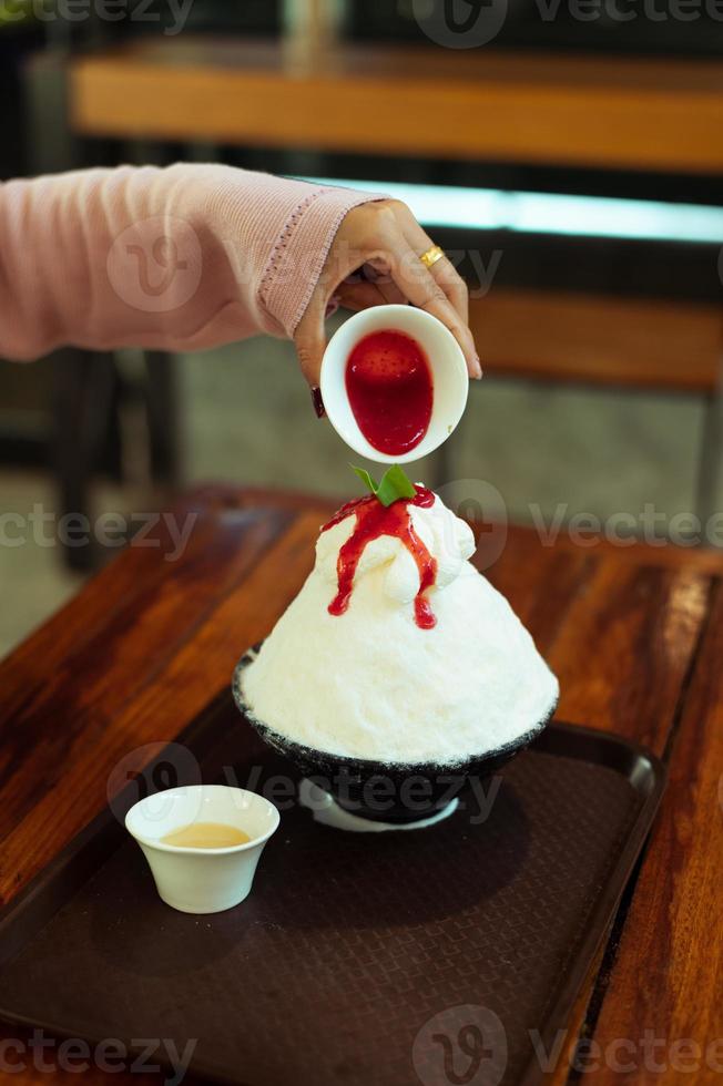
Could you tell me the width of the small white dipping bowl at (x=438, y=365)? Use m. Answer in JSON. -> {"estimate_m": 0.070}
Looking at the white bowl with red sauce at (x=394, y=383), how wide is it? Use m. Answer in JSON. -> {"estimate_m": 0.071}
Grasp planning: width of the shaved ice dessert? Use m. Answer in JSON. -> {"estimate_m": 0.129}
